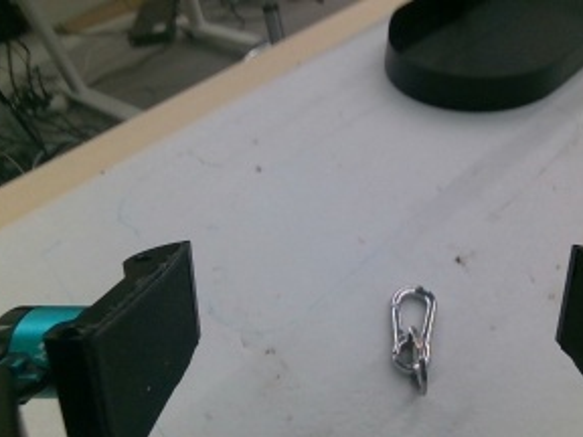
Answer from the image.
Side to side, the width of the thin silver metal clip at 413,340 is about 0.018 m.
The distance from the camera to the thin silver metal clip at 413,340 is 0.216 m.
